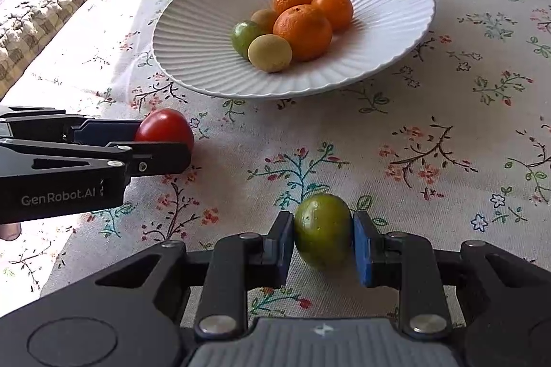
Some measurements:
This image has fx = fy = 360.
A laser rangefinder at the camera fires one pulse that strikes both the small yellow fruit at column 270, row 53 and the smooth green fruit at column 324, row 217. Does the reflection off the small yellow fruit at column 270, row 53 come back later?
yes
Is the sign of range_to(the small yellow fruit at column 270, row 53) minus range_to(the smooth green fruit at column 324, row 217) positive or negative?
positive
